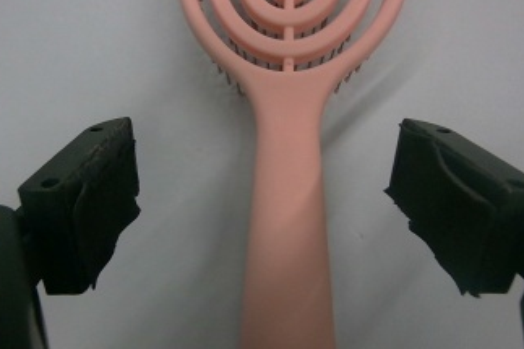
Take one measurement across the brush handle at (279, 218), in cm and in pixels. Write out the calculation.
Physical size: about 1.9 cm
Endpoints: (252, 218), (325, 218)
Apparent size = 325 - 252 = 73 px
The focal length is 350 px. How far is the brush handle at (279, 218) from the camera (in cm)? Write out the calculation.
Depth = focal length * physical size / apparent size = 350 * 1.9 / 73 = 9.1 cm
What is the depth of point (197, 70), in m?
0.142
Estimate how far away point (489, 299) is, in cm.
12.4
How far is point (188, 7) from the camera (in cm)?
11.1
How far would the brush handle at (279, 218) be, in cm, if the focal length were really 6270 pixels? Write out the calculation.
Depth = focal length * physical size / apparent size = 6270 * 1.9 / 73 = 163.2 cm
